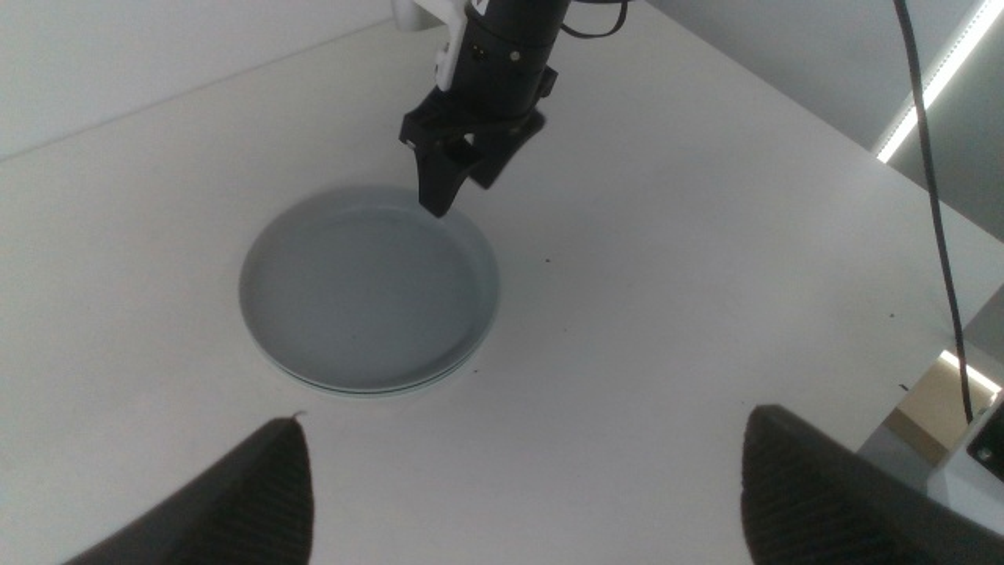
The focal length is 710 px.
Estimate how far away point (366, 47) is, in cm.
72.7
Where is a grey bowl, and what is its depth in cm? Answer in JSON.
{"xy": [366, 291], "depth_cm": 53.9}
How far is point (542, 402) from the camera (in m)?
0.502
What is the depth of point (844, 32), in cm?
80.1
